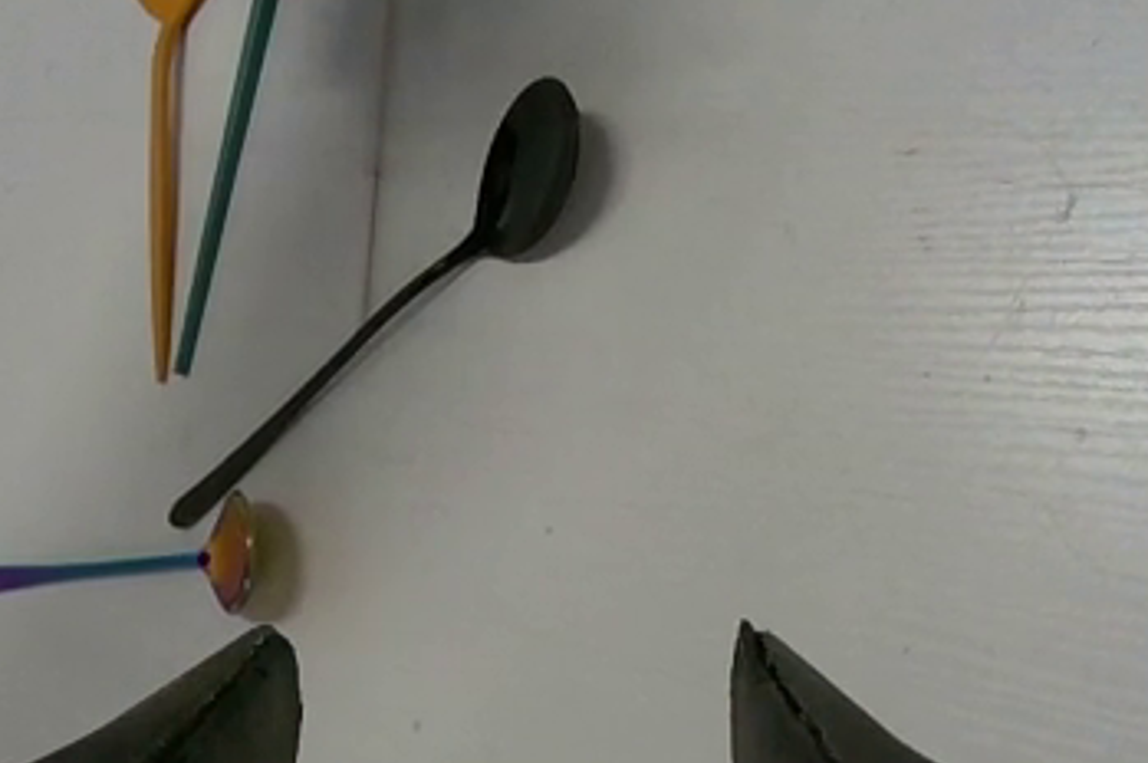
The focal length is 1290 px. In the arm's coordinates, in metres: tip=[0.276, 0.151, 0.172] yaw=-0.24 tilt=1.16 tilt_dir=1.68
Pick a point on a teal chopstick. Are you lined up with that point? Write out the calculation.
Teal chopstick: at (195, 314)
Spot straight below the gripper: (991, 687)
Error right in the picture ≈ -0.271 m
Error up in the picture ≈ 0.130 m
Picture right, in the arm's axes = (cos(yaw), sin(yaw)) = (cos(-0.24), sin(-0.24)) = (0.971, -0.238)
Picture up, in the arm's axes = (-sin(yaw), cos(yaw)) = (0.238, 0.971)
Move = error right × picture right + error up × picture up = -0.271 × (0.971, -0.238) + 0.130 × (0.238, 0.971) = (-0.232, 0.191) m
Goal = tip + move = (0.276, 0.151) + (-0.232, 0.191) = (0.044, 0.342) m
Length of the move = √((-0.232)² + 0.191²) = 0.301 m
Lined up (within 0.02 m)? 0.301 ≥ 0.02, so no
